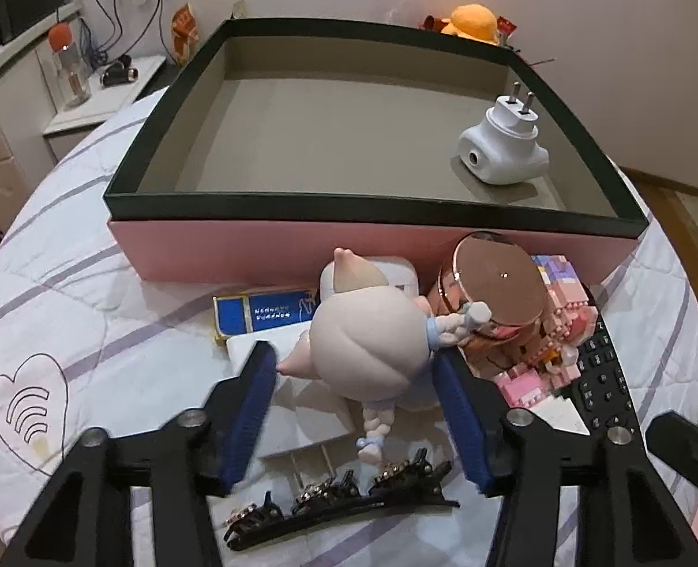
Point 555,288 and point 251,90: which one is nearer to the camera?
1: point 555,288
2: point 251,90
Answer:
1: point 555,288
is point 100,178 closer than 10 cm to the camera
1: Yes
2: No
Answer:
2: No
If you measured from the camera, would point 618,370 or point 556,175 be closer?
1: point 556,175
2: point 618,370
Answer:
2: point 618,370
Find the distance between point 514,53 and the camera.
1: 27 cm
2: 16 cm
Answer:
1: 27 cm
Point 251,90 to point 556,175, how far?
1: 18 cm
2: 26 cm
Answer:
2: 26 cm
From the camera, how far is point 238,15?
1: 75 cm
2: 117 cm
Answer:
1: 75 cm
